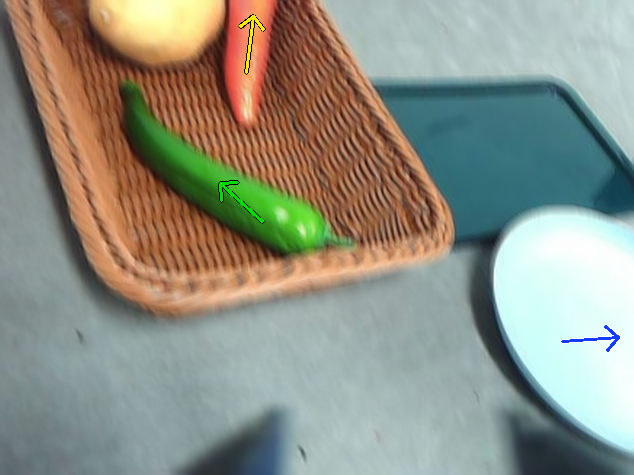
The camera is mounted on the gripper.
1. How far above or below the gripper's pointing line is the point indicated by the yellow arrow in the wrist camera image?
8.9cm up.
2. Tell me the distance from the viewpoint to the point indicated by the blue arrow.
Approximately 47.4cm.
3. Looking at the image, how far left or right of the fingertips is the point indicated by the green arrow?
9.9cm to the left.
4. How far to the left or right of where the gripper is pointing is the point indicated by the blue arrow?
15.6cm to the right.
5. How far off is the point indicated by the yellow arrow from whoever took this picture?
Approximately 44.1cm.
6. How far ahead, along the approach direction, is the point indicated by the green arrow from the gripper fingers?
Approximately 25.6cm.
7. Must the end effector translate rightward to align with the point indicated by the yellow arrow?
No.
